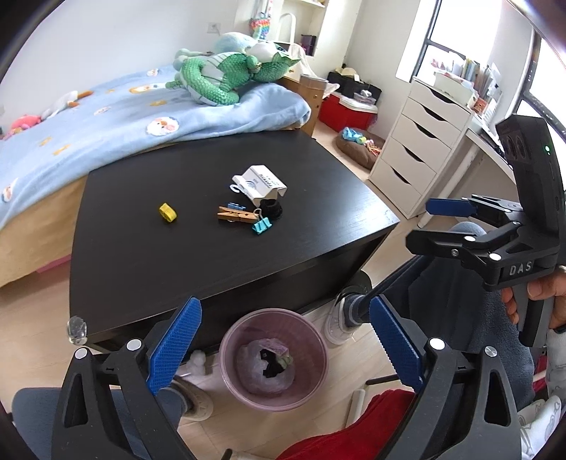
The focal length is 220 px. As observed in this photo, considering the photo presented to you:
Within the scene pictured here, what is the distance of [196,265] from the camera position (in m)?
0.26

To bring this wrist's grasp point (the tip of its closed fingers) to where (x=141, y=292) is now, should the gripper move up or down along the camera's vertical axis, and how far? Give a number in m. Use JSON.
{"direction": "down", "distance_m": 0.030}

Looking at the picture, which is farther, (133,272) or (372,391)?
(372,391)

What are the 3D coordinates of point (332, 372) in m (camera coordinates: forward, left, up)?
(0.542, -0.136, -0.386)

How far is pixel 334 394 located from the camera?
0.50 meters

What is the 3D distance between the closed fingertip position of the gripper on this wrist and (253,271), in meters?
0.15

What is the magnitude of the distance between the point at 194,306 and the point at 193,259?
18.0 cm

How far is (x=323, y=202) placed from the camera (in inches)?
15.21

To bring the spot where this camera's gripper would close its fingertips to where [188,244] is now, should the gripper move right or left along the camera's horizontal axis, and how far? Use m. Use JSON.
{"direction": "left", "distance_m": 0.135}

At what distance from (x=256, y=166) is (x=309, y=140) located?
26.8 centimetres

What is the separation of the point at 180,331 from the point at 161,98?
2.980ft

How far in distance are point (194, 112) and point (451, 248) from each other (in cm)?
58.2

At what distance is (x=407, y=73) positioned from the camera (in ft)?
3.88

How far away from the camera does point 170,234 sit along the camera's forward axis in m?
0.28

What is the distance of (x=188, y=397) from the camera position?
0.37 metres

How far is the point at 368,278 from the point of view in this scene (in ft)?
2.34

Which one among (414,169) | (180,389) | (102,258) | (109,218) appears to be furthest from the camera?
(414,169)

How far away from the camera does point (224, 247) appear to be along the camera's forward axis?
0.29m

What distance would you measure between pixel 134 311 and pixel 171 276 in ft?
0.22

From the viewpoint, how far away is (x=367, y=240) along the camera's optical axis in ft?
1.22

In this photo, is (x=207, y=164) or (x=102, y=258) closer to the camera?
(x=102, y=258)

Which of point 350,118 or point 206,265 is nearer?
point 206,265

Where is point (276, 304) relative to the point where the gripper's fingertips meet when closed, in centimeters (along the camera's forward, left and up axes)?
(33.3, 2.1, -10.6)

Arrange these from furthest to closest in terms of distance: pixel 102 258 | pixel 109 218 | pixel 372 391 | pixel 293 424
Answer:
pixel 372 391 → pixel 293 424 → pixel 109 218 → pixel 102 258

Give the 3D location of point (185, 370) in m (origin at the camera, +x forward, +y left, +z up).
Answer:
(0.471, 0.273, -0.356)

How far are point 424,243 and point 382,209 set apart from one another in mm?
311

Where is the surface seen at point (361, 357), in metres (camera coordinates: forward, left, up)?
(0.581, -0.235, -0.367)
